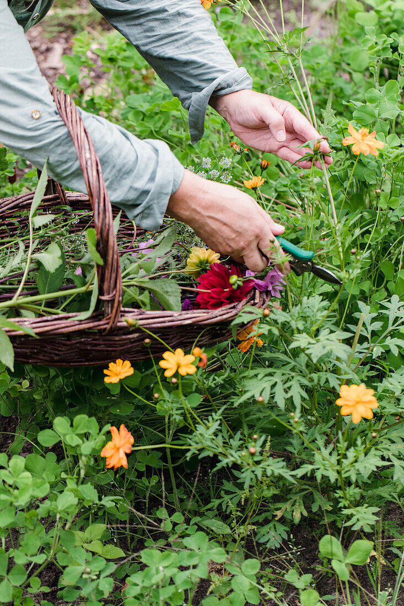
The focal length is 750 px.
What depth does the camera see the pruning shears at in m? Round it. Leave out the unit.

0.95

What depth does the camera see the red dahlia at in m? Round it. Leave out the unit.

0.95

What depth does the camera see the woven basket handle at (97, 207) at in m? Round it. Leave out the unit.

0.82

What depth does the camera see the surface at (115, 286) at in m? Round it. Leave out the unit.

0.83

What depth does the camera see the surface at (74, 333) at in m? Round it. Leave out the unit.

0.86

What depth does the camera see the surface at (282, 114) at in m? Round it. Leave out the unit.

1.13

